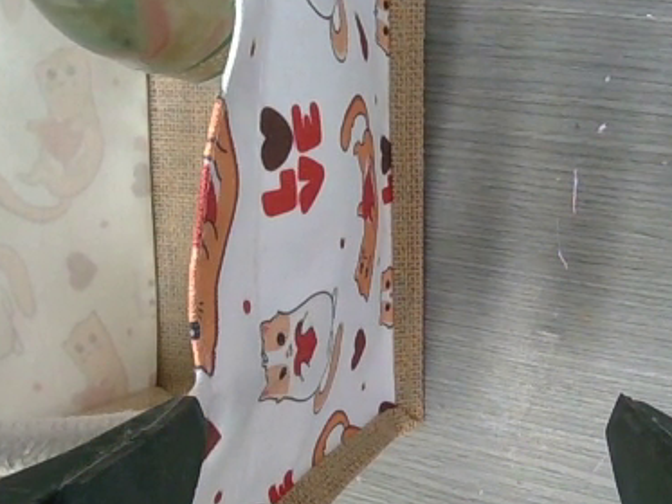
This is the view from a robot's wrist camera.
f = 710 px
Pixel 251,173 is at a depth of 7 inches.
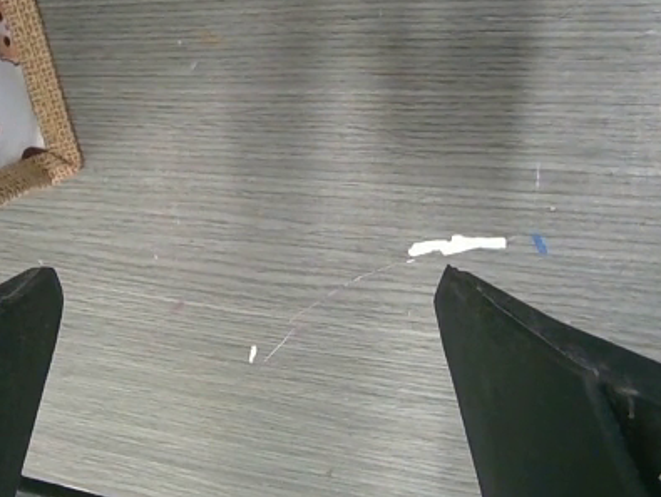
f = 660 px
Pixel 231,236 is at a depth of 10 inches.
